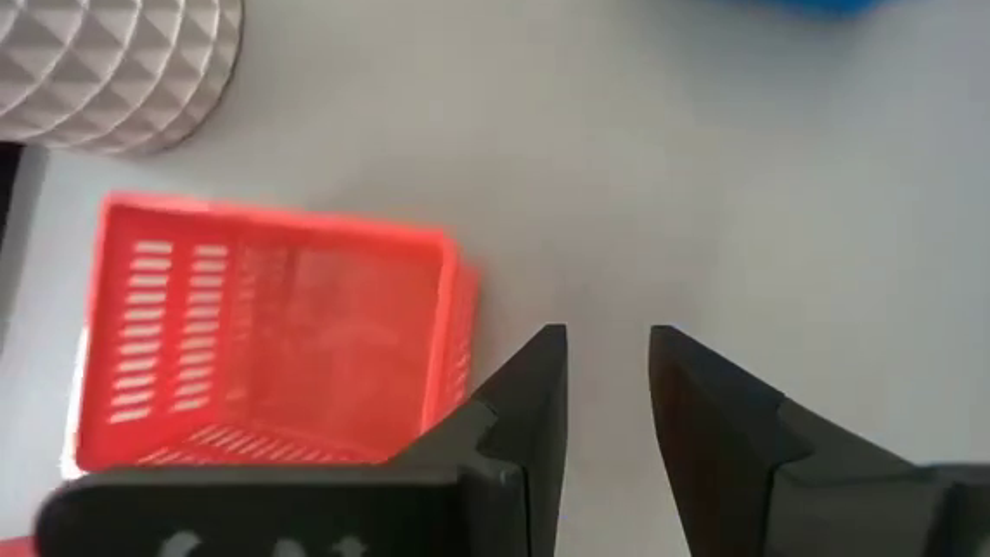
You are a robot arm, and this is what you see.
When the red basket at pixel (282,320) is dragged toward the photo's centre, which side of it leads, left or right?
right
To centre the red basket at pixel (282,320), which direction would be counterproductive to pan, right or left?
right
